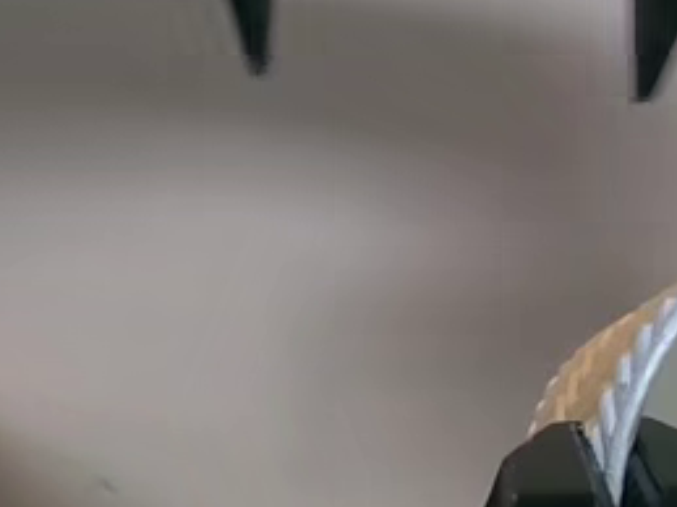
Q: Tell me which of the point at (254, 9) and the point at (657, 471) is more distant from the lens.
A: the point at (254, 9)
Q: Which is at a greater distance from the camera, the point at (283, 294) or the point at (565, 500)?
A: the point at (283, 294)
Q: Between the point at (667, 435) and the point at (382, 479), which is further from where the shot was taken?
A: the point at (382, 479)
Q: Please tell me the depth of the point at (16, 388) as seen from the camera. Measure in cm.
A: 28.3 cm
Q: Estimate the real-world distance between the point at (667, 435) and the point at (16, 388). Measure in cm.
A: 23.1 cm
